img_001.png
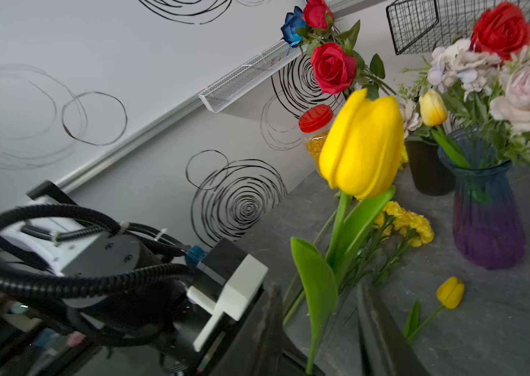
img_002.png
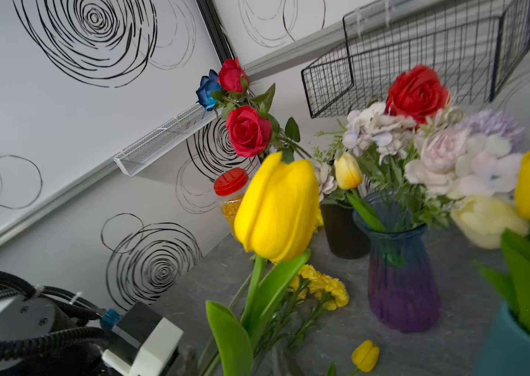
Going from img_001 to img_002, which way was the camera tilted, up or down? up
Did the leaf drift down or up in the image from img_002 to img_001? up
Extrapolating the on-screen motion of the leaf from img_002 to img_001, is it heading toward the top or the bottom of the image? the top
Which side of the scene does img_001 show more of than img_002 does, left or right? left
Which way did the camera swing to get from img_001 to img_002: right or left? right
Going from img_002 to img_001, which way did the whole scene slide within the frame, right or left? right
